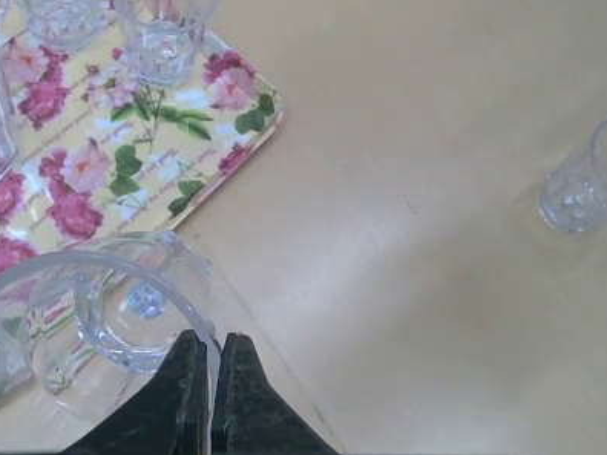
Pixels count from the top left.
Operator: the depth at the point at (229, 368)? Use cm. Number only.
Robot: 11.0
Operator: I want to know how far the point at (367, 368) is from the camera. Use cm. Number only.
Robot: 38.5
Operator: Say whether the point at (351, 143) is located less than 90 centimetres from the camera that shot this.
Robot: Yep.
